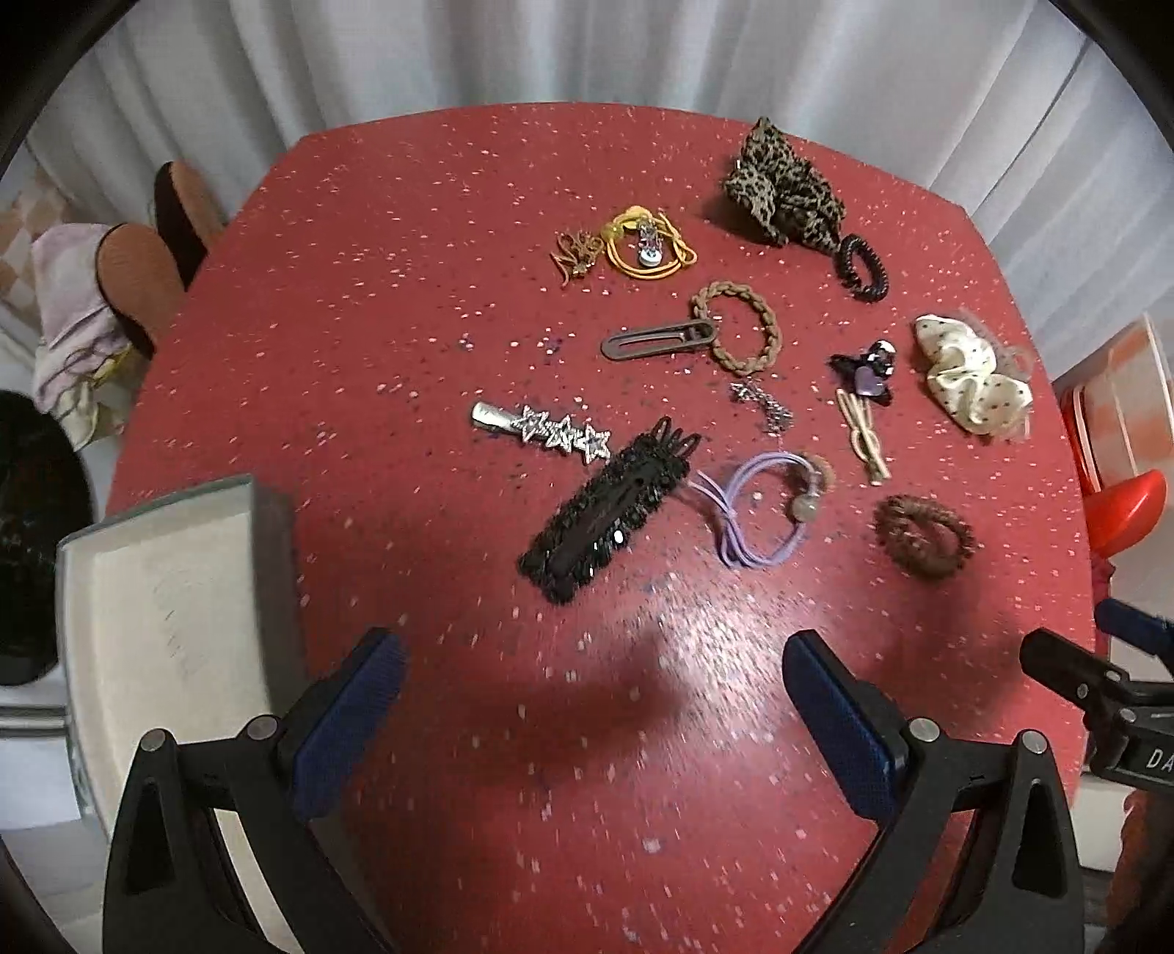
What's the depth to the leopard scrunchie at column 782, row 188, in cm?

approx. 23.1 centimeters

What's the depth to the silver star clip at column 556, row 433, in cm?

approx. 19.7 centimeters

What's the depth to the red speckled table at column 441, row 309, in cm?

approx. 22.3 centimeters

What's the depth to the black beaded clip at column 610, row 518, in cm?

approx. 18.5 centimeters

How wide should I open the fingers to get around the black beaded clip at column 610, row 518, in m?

approx. 0.029 meters

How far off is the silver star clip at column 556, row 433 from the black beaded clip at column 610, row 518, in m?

approx. 0.045 meters

